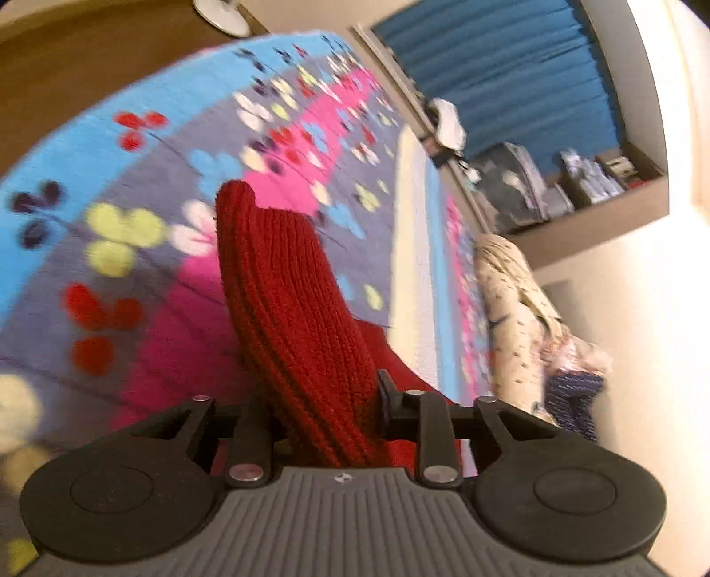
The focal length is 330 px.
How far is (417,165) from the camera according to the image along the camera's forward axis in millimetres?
1198

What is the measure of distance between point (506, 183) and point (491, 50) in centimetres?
108.7

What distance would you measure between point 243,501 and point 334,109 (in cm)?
79.1

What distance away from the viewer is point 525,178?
6.626ft

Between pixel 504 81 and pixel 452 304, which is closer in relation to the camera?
pixel 452 304

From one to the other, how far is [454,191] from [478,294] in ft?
3.51

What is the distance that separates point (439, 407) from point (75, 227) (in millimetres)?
249

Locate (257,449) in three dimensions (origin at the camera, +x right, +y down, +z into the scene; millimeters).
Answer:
(-20, 35, 68)

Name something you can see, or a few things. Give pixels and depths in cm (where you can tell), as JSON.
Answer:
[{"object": "flowered bed cover", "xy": [133, 186], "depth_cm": 22.4}, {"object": "red knitted garment", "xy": [284, 302]}]

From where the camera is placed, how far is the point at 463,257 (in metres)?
1.36

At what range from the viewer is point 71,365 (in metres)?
0.15

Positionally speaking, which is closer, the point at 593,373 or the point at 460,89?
the point at 593,373

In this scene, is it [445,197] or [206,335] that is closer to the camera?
[206,335]

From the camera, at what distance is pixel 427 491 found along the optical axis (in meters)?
0.06

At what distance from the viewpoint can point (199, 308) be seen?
251mm

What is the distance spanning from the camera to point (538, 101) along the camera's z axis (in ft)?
6.54

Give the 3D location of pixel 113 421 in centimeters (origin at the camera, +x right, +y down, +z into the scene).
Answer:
(-14.7, 7.9, 16.0)

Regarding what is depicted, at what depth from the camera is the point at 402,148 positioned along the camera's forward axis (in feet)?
3.62
